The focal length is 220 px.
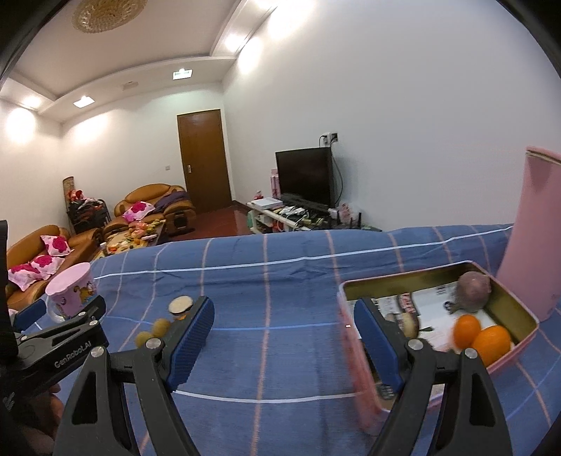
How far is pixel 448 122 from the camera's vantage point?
0.690m

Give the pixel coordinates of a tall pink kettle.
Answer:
[536, 232]

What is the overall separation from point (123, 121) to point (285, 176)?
11.828ft

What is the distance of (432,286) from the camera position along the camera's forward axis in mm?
228

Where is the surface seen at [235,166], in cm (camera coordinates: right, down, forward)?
(-89.8, -143.4, 386.3)

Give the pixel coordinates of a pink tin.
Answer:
(529, 337)

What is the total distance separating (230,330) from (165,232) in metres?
2.262

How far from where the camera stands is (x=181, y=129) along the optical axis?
3.451m

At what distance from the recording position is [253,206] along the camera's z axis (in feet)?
7.233

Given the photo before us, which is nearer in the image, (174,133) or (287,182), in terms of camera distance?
(287,182)

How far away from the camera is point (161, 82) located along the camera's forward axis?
107.59 inches

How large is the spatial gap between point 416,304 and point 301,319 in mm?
143

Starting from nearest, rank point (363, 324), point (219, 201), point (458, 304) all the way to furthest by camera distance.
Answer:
point (363, 324) < point (458, 304) < point (219, 201)

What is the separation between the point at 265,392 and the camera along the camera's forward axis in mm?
152

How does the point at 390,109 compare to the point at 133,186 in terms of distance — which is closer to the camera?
the point at 390,109

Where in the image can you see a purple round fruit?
(472, 291)

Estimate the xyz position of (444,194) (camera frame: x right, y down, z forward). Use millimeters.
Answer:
(824, -240, 852)

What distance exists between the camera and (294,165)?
177.5cm

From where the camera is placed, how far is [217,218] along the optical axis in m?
3.727

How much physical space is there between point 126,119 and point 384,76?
428.6cm
